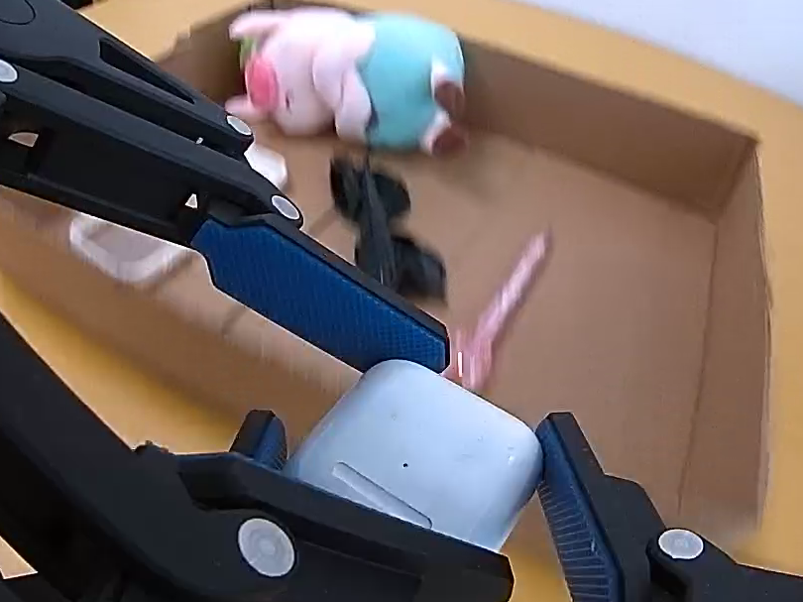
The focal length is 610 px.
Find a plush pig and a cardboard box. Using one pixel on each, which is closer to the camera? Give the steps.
Plush pig: at (373, 78), depth ≈ 41.9 cm
Cardboard box: at (637, 329), depth ≈ 35.3 cm
Depths: 35.3 < 41.9
Answer: cardboard box
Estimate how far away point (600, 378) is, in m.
0.32
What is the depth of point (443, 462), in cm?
10.6
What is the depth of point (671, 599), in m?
0.07
